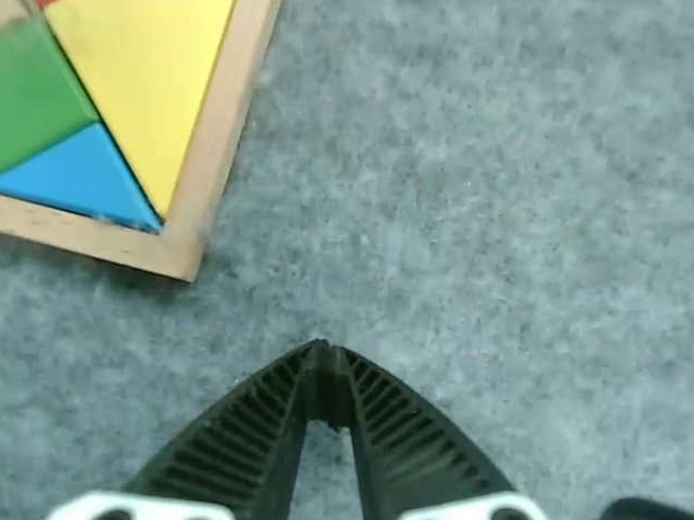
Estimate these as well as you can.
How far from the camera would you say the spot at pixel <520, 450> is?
approximately 13.2 cm
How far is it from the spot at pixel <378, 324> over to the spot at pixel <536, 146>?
approximately 6.9 cm
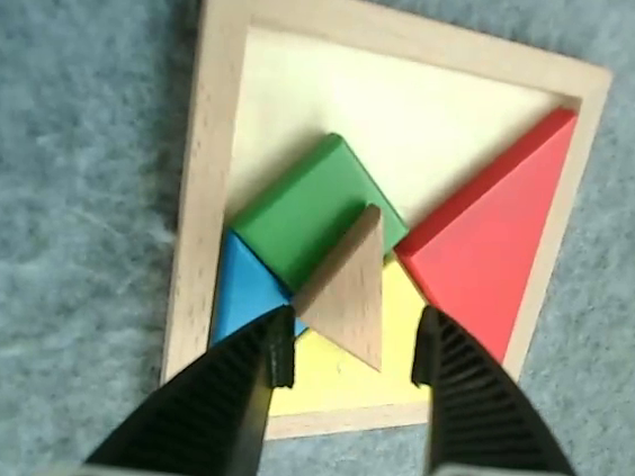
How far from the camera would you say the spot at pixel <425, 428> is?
approximately 18.8 cm
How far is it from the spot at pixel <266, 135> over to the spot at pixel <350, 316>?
approximately 5.0 cm
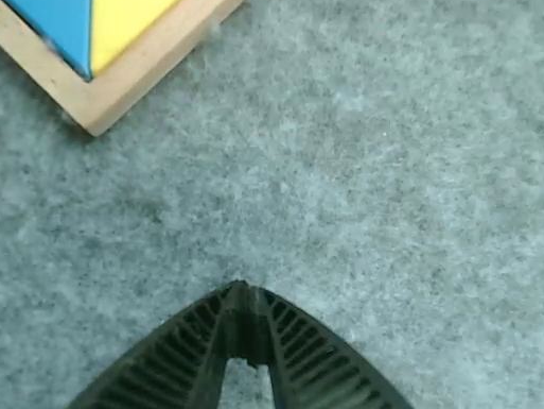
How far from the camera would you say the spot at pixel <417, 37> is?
approximately 14.8 cm
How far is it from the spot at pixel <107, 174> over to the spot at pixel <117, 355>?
approximately 5.0 cm
